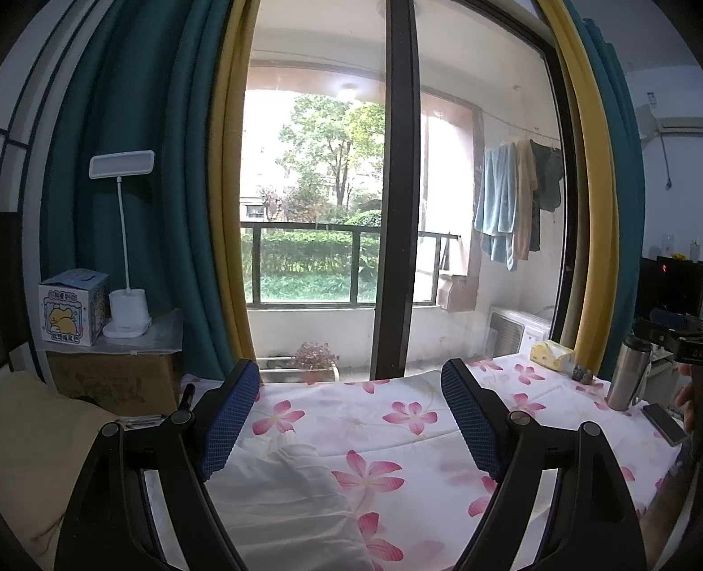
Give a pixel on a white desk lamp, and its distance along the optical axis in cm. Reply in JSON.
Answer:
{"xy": [125, 307], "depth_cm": 41.3}

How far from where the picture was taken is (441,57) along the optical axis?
50.72 inches

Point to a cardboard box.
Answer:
(116, 383)

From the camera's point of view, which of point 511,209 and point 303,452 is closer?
point 303,452

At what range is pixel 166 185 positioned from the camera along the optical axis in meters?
0.359

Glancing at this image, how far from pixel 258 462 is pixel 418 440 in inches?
10.43

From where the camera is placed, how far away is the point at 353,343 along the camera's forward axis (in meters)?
2.020

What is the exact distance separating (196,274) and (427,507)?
496mm

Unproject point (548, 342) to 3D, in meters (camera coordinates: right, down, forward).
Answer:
(0.562, 0.162, 0.635)

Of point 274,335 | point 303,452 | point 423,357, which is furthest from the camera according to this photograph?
point 423,357

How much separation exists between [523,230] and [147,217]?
1614 mm

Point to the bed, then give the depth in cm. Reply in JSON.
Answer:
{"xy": [556, 396], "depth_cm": 45.9}

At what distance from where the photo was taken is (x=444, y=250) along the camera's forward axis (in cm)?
207.4

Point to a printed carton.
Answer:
[71,311]

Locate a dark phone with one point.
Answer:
(663,423)

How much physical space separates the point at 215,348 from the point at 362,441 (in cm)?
31.9

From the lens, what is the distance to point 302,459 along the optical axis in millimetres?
259

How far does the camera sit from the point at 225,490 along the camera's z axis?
0.207m

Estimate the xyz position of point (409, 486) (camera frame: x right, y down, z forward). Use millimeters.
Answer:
(78, 270, 294)

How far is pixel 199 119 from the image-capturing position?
0.333 meters

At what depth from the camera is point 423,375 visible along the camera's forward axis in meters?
0.625

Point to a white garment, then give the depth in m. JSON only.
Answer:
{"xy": [282, 499], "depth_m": 0.211}

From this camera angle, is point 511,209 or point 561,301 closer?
point 561,301
